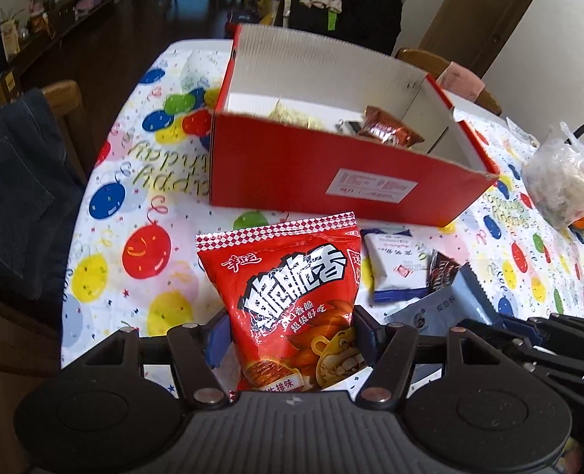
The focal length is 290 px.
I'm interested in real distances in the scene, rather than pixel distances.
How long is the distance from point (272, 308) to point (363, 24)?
2.06 metres

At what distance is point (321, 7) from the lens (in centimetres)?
137.2

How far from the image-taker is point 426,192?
25.6 centimetres

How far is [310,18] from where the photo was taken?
1443 mm

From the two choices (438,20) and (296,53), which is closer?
(296,53)

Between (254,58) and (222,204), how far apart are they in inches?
8.46

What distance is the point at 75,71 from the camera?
4.631ft

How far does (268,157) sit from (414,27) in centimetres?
234.4

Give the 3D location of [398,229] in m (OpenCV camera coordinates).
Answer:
(0.119, -0.008, 0.303)

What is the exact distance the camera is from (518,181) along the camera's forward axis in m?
0.48

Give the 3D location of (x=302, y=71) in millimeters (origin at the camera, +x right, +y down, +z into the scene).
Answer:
(15, -227, 344)

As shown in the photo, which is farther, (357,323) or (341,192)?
(341,192)

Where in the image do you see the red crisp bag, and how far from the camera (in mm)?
[292, 294], 143 mm

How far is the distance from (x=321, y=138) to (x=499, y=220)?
375 millimetres

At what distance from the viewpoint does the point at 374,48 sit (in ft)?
5.55

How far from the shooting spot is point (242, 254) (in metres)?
0.15

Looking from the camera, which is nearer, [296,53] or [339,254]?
[339,254]

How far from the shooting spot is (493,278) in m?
0.31
